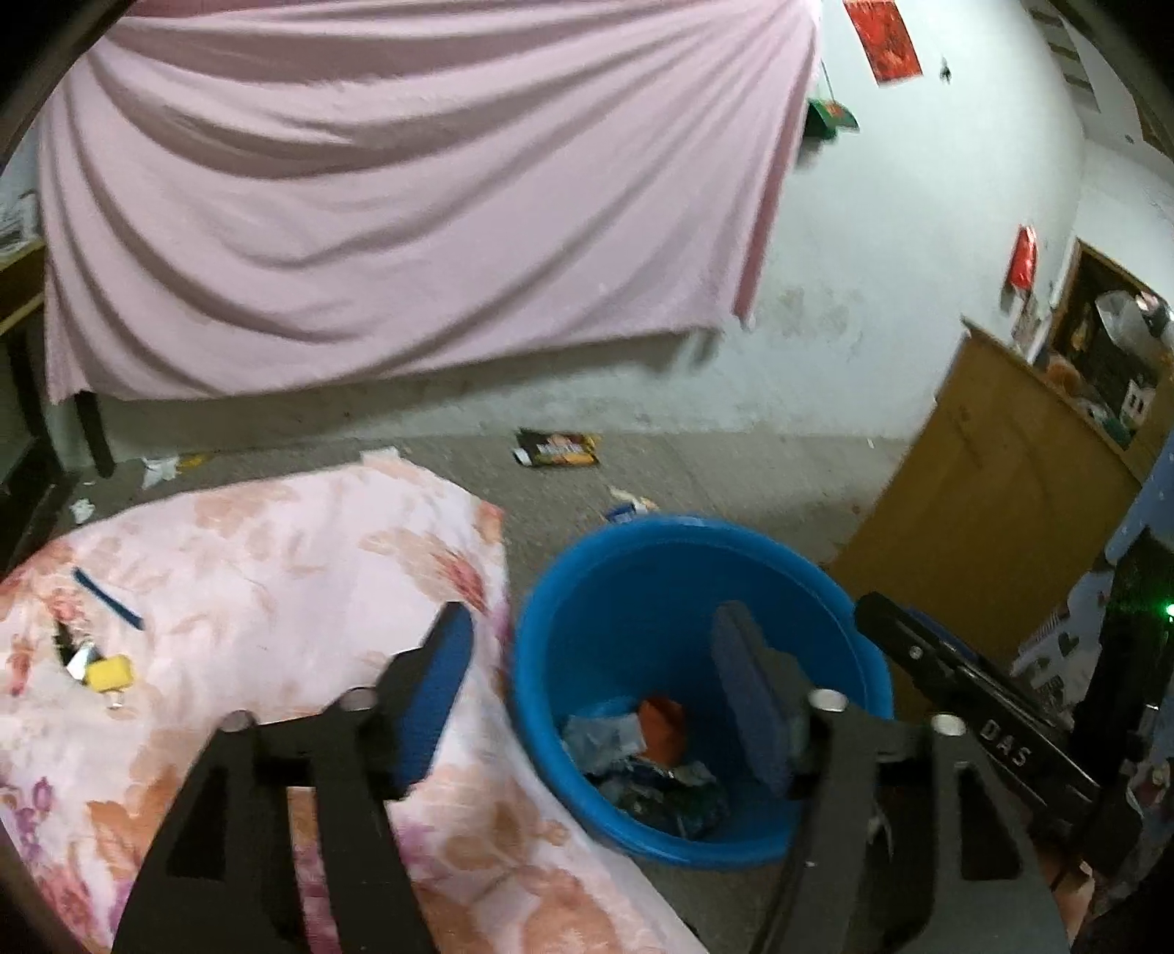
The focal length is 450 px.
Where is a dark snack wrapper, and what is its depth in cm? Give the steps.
Location: (558, 447)
Edges: (511, 448), (596, 448)
Apparent size = 596 - 511 = 85 px
True size ~ 22.3 cm
Depth = focal length * true size / apparent size = 450 * 22.3 / 85 = 118.1 cm
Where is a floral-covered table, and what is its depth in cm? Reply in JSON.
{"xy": [294, 557], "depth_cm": 20.9}
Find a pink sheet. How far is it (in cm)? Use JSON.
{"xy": [412, 190], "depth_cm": 65.6}
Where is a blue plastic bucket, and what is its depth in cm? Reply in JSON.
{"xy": [587, 588], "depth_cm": 32.5}
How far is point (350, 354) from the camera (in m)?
0.787
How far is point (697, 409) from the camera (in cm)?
132.9
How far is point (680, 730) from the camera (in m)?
0.436
